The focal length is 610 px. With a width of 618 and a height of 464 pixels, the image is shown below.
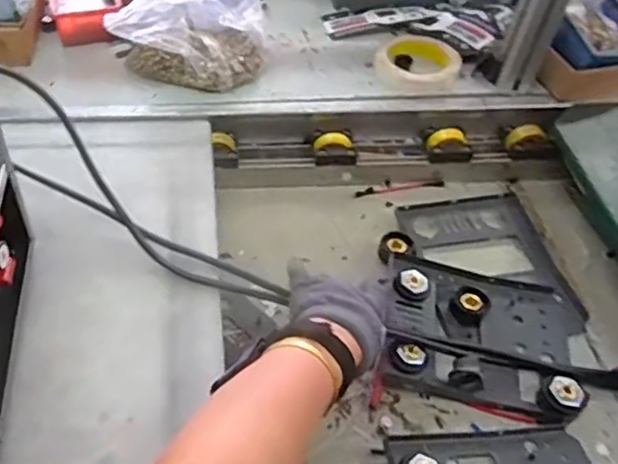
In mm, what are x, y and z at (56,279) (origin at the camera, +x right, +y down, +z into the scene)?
(-249, 47, 568)

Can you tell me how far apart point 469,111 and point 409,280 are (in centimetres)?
26.5

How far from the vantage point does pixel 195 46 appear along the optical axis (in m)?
0.751

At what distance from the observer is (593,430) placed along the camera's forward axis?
0.634m

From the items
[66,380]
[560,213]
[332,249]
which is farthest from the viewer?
[560,213]

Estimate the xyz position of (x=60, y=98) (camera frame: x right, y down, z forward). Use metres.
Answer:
(-0.318, -0.172, 0.735)

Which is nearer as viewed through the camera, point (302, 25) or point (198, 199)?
point (198, 199)

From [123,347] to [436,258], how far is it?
1.273 feet

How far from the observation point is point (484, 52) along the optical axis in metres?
0.861

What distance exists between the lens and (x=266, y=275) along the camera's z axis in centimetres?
70.7

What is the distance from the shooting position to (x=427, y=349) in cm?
64.3

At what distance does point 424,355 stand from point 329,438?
0.128 metres

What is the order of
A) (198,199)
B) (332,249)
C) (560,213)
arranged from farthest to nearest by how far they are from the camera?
(560,213), (332,249), (198,199)

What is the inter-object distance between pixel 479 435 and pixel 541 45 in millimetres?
495

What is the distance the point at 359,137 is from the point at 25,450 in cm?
55.8

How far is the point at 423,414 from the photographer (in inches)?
24.50

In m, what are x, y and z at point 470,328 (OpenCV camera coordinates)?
(0.164, 0.101, 0.688)

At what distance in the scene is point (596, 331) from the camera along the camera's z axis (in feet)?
2.354

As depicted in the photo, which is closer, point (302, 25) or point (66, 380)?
point (66, 380)

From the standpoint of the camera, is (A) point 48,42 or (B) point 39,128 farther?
(A) point 48,42

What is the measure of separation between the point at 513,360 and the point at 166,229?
1.226 feet

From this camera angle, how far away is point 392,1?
98.8 centimetres

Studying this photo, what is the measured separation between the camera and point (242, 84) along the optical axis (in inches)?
30.62
